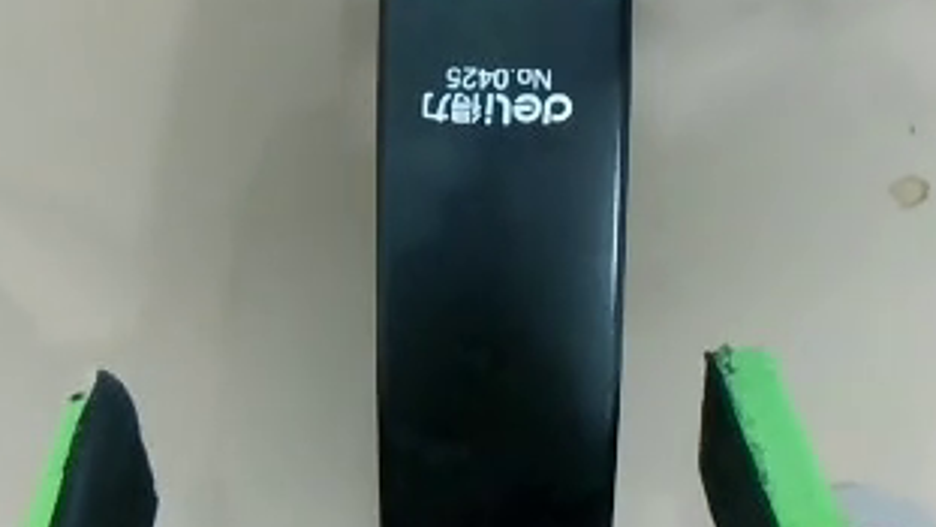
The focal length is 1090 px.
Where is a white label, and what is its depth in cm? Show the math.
Position in the image: (480, 94)
Endpoints: (422, 94), (567, 94)
Size in the image = 567 - 422 = 145 px
True size ~ 1.5 cm
Depth = focal length * true size / size in the image = 1090 * 1.5 / 145 = 11.3 cm
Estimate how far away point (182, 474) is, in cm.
17.0
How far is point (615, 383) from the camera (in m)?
0.120
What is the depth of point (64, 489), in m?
0.113
